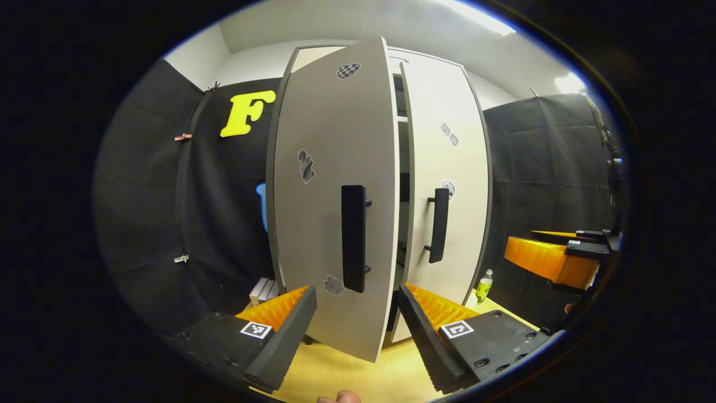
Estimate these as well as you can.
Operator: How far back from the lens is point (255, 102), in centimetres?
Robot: Around 76.0cm.
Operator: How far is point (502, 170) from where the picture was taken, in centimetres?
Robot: Around 66.0cm.
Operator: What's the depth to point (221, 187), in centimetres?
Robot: Around 74.5cm.
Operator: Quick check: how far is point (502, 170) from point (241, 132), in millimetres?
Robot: Around 1380mm.
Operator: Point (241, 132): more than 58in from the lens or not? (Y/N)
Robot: N.
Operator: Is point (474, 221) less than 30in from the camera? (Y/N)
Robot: Y.
